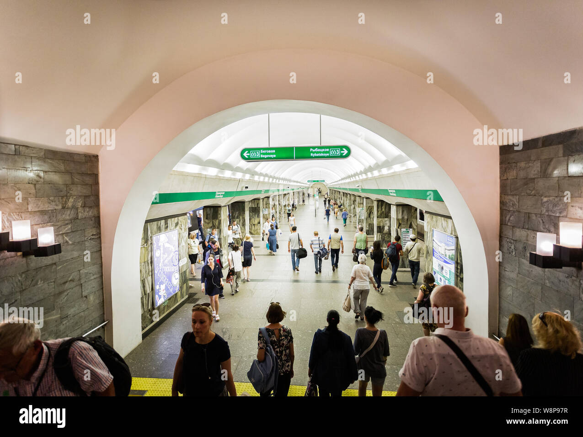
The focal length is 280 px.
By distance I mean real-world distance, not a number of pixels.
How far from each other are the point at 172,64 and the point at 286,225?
20.6 m

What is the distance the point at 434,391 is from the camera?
1489mm

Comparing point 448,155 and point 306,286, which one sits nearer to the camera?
point 448,155

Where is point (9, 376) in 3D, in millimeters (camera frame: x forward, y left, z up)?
(1624, 1624, -911)

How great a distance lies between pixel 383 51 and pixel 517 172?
2209 mm

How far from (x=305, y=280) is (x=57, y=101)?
6.88m

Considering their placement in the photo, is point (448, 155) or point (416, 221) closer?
point (448, 155)

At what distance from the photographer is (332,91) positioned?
393cm

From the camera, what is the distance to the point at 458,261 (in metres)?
6.16

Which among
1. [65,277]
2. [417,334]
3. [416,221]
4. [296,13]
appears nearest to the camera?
[296,13]

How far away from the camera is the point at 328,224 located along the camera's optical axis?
2268 centimetres

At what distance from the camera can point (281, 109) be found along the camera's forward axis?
465 centimetres

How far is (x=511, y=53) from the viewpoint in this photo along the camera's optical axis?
2.61m

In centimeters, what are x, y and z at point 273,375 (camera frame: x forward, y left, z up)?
(277, 18, -155)

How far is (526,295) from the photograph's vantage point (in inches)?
126

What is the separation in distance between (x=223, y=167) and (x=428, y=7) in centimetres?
737

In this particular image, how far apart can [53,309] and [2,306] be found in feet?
2.08

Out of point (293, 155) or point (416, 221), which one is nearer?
point (293, 155)

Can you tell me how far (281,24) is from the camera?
3.24m

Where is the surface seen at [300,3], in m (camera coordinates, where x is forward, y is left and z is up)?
(2.90, -0.09, 2.23)

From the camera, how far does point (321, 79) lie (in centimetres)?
388

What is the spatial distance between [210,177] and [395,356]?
6.48 metres
